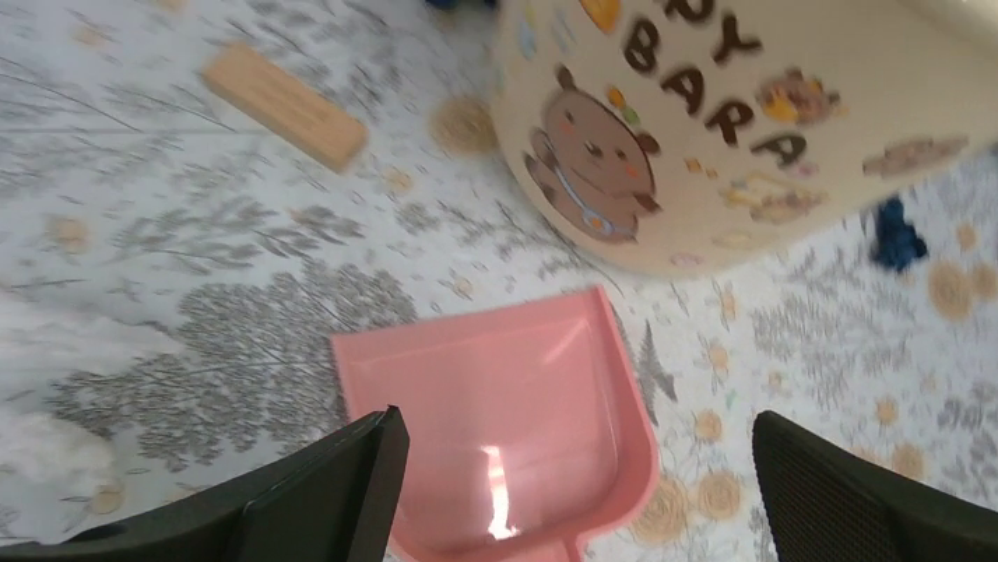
**If this photo were flipped vertically, which side of the pink dustpan would the wooden block located at x=246, y=80 appear on, left or right?**
left

**If the robot grabbed at the view's centre and missed the wooden block located at x=246, y=80, on which side of the wooden block located at x=246, y=80 did that attempt land, right or left?**
right

